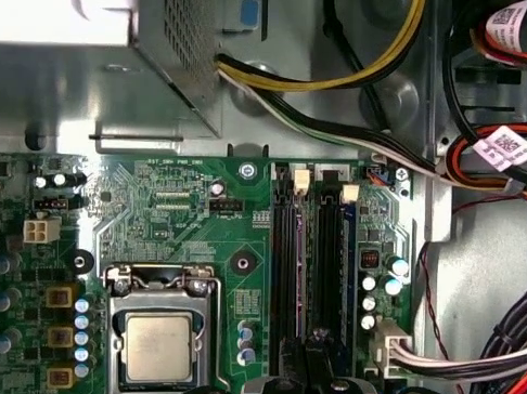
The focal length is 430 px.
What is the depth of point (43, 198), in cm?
19.4
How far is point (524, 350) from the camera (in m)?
0.155
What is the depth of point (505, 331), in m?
0.165
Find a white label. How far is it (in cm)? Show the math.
Position in the image: (503, 25)
Opposite edges: (502, 47), (508, 5)
Span in the image = √((508 − 502)² + (47 − 5)²) = 42 px
True span ≈ 1.4 cm
Depth = focal length × true span / span in the image = 430 × 1.4 / 42 = 14.3 cm
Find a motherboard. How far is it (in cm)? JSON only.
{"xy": [106, 285], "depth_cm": 19.4}
